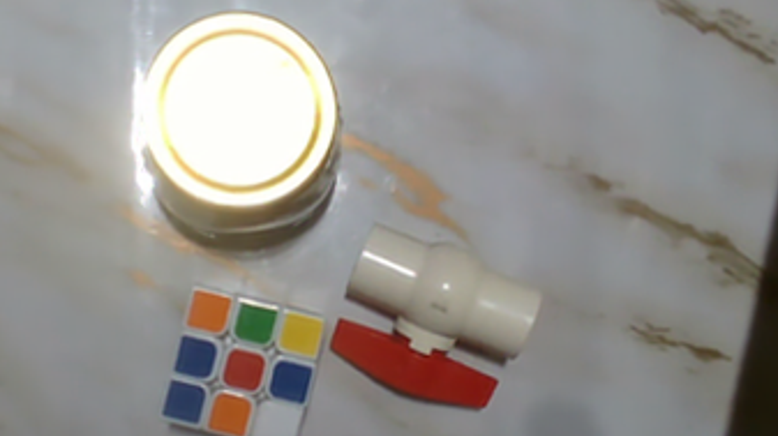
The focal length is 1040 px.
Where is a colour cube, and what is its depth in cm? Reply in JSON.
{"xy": [238, 395], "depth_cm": 40.4}
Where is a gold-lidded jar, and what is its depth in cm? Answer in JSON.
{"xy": [238, 118], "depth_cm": 37.3}
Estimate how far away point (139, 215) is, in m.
0.46
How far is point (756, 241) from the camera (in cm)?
46.6
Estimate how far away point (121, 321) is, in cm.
45.7
